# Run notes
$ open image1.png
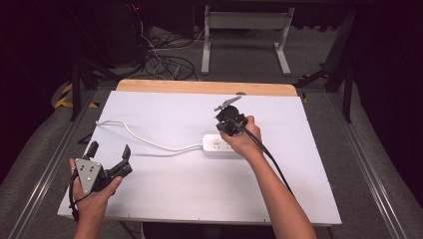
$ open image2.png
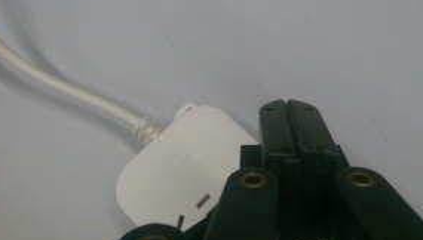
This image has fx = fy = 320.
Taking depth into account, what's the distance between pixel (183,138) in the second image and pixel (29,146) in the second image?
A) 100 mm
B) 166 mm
A)
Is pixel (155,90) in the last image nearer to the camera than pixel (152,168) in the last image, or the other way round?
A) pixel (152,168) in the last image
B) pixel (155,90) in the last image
A)
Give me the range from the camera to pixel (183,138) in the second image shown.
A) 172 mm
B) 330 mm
A)
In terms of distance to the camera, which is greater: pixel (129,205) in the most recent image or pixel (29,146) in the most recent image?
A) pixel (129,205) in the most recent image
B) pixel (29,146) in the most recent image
B)
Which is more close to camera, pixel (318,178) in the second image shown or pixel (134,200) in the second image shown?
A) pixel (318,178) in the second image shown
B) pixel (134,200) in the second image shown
A)
